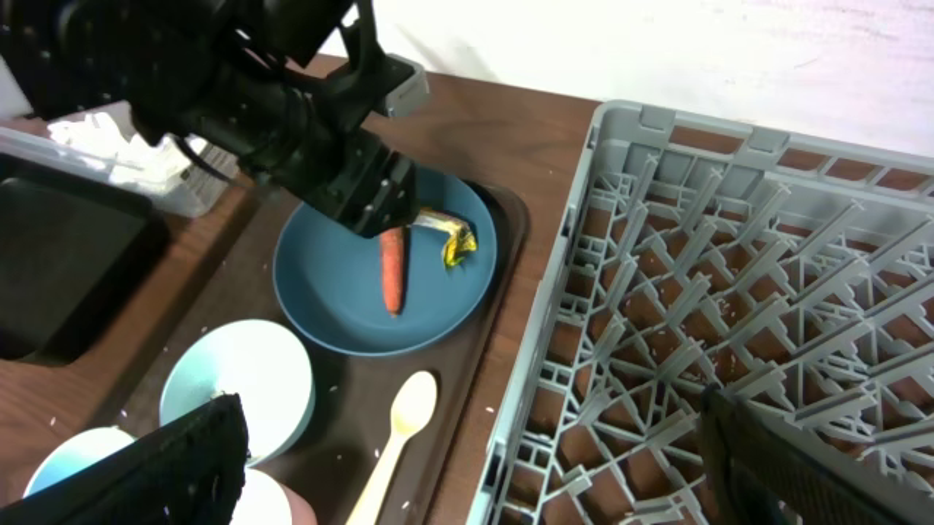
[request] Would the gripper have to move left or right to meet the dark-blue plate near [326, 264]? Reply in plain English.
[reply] The side of the gripper that the dark-blue plate near [326, 264] is on is the left.
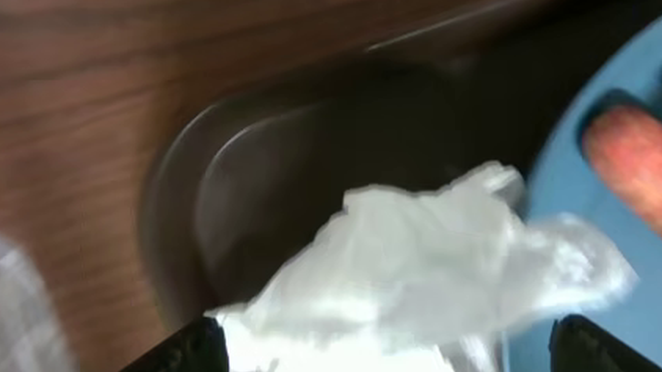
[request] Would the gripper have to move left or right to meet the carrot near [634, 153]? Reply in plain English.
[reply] The side of the gripper that the carrot near [634, 153] is on is the right.
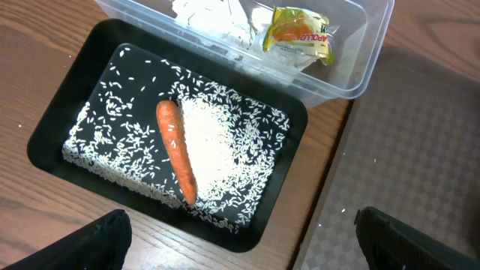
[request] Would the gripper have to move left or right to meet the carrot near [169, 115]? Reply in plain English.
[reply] The side of the gripper that the carrot near [169, 115] is on is the left.
